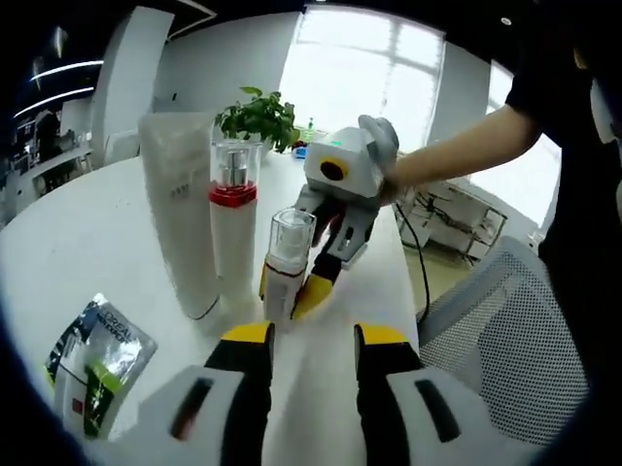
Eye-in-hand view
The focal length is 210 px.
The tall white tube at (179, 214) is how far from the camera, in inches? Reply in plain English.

The range from the camera to the tall white tube at (179, 214) is 4.0 inches.

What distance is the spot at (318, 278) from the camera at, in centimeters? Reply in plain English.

Relative to the camera, the spot at (318, 278) sits at a depth of 18.1 centimeters.

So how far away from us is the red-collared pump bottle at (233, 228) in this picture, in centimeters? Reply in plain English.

The z-distance from the camera to the red-collared pump bottle at (233, 228) is 15.6 centimeters.

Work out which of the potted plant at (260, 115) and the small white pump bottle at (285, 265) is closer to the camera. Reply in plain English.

Looking at the potted plant at (260, 115) and the small white pump bottle at (285, 265), what sits nearer the lens is the small white pump bottle.

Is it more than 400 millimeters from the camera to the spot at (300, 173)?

yes

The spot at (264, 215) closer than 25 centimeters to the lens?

no

